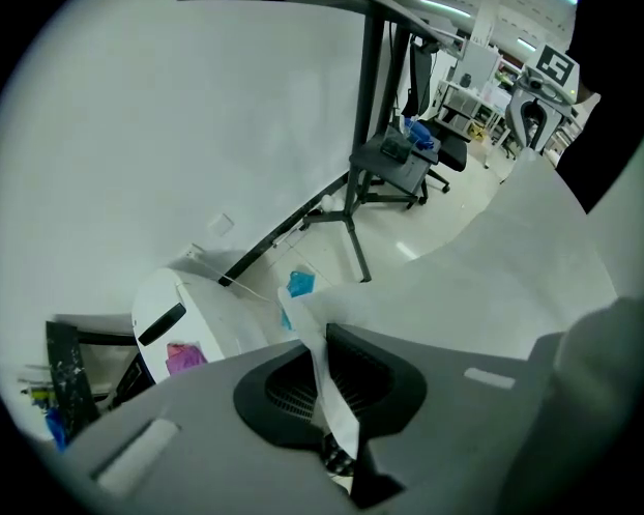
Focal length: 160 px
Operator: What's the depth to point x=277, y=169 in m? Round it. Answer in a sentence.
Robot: I'd estimate 0.65 m.
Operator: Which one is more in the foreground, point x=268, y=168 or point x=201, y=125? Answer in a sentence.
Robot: Point x=201, y=125 is nearer the lens.
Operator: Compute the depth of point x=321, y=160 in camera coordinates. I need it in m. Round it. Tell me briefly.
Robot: About 0.80 m from the camera.
